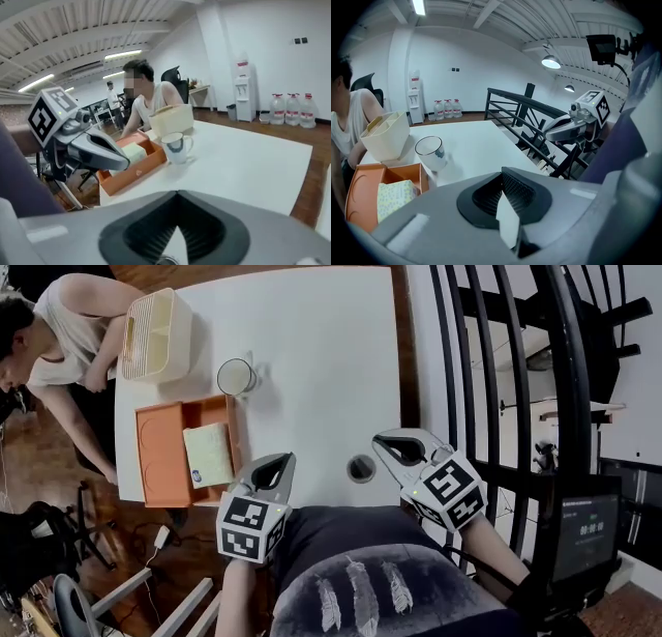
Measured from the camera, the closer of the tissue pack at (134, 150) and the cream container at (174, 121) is the tissue pack.
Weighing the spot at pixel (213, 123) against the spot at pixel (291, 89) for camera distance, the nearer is the spot at pixel (291, 89).
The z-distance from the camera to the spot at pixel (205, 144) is 0.47 meters.
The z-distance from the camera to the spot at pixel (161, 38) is 3.57 meters.
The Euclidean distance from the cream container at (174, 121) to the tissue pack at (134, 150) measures 0.24 meters.
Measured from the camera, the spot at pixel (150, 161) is 0.43 meters away.
